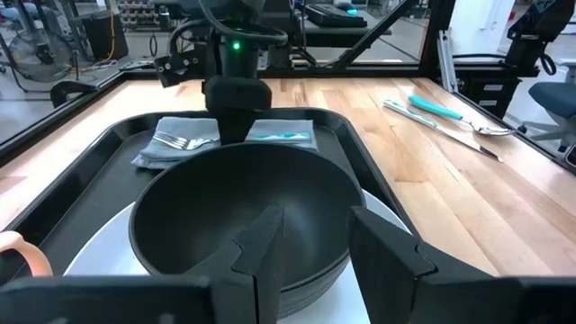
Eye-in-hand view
**Question:** Must the jaws be moved left so they line up with the bowl at (243, 202)?
**Answer:** yep

**Question:** Quick one: depth of the bowl at (243, 202)?
**Answer:** Somewhere near 0.265 m.

